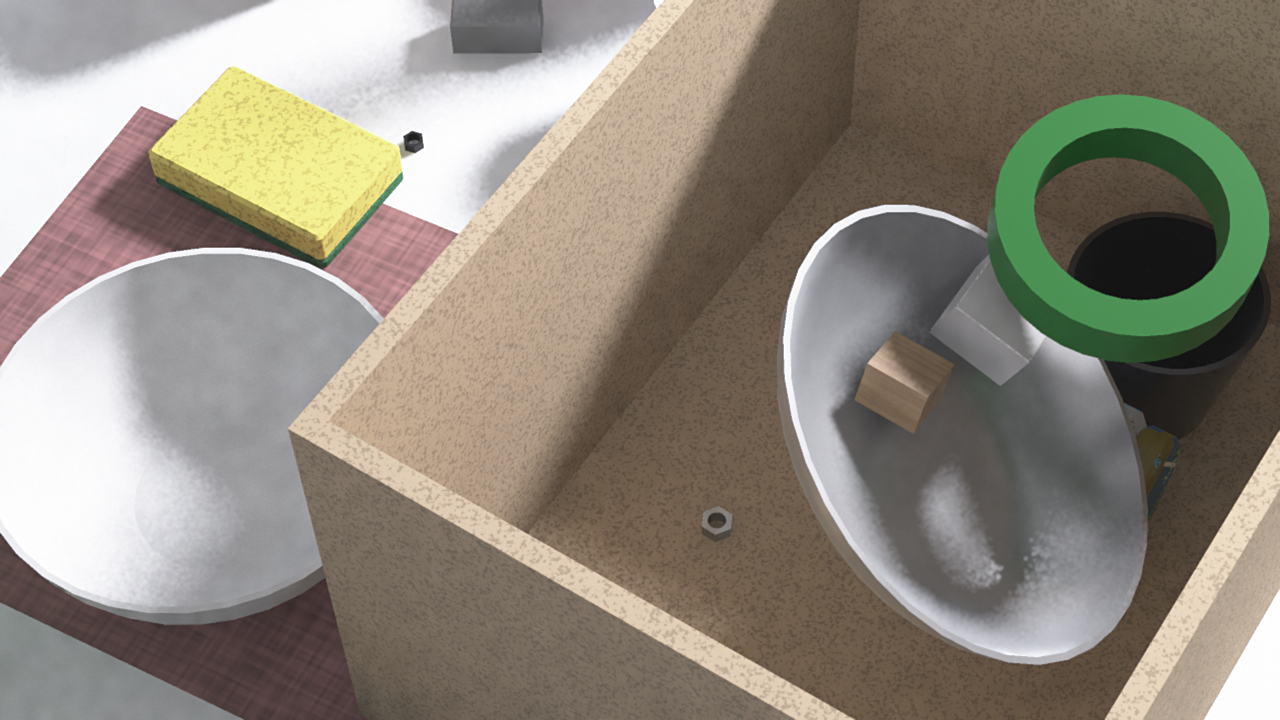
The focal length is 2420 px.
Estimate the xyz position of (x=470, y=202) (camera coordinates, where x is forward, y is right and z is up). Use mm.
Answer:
(1183, -83, 77)

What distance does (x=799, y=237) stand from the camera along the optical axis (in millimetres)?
1163

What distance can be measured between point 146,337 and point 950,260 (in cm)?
36.9

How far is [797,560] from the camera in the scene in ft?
3.480

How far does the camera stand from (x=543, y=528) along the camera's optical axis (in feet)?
3.519

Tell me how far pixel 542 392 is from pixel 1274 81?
0.333 m

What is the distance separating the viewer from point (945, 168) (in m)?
1.185

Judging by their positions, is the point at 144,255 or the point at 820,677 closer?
the point at 820,677

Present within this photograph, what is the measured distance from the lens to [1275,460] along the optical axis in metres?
0.830

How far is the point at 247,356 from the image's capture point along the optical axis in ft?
3.640

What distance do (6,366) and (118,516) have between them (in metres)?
0.083

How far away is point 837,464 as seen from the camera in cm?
93.9

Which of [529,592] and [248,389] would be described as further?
[248,389]

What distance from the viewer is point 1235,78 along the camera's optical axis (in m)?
1.026

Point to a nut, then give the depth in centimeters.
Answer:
(411, 137), 120.5 centimeters

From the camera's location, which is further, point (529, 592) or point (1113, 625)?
point (1113, 625)

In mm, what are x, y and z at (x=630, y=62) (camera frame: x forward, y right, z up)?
(940, -4, 115)

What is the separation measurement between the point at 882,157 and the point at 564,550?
0.269 m
